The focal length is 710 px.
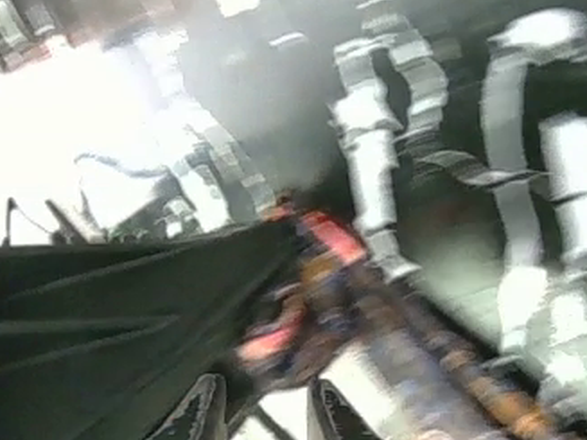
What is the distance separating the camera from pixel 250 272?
0.162 meters

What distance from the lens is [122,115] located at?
25.9 centimetres

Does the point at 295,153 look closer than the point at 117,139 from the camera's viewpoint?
Yes

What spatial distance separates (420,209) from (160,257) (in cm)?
7.0

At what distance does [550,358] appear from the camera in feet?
0.389

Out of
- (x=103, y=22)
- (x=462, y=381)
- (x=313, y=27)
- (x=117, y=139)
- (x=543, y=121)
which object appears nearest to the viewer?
(x=543, y=121)

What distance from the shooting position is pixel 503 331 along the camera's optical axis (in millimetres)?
126

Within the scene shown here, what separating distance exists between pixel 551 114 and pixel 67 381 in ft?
0.365

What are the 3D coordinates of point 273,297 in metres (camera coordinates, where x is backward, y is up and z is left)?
(-0.166, -0.018, 0.005)

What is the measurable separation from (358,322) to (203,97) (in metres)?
0.069

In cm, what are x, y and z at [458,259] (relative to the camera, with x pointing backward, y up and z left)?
(-12.5, -0.7, -2.9)

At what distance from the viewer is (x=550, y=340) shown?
11.5cm

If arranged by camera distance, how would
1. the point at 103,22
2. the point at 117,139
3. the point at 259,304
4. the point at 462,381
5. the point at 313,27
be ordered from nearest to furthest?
the point at 313,27
the point at 462,381
the point at 259,304
the point at 103,22
the point at 117,139

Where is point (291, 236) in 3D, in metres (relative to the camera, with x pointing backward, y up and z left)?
(-0.171, -0.004, 0.001)

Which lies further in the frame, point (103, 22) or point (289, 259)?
point (103, 22)

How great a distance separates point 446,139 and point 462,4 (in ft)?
0.076

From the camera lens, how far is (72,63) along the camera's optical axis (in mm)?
275

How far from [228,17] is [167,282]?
0.060 meters

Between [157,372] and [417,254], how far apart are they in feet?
0.195

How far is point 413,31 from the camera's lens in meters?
0.101

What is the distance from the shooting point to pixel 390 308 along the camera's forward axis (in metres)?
0.155

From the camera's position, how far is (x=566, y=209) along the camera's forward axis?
95 mm
